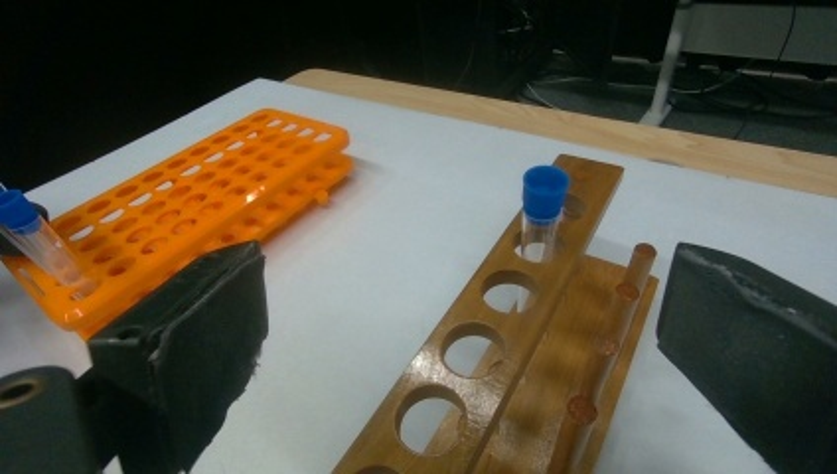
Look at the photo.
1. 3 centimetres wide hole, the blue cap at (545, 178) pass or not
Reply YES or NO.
YES
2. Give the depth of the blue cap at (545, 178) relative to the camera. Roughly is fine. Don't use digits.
sixteen centimetres
